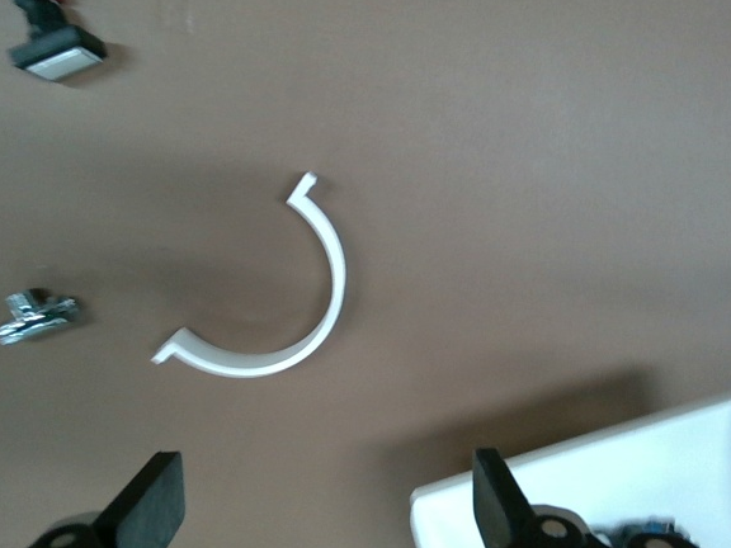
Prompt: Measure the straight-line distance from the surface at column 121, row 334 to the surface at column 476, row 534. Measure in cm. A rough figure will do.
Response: 33

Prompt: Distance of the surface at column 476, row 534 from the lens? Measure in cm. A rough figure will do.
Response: 39

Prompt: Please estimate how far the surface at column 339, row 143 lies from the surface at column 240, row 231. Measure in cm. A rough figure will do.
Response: 10

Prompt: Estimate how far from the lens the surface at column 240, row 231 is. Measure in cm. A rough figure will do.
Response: 38

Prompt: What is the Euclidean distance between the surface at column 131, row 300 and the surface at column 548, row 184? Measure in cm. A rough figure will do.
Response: 34

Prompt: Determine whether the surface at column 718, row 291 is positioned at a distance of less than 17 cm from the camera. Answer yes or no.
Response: No.

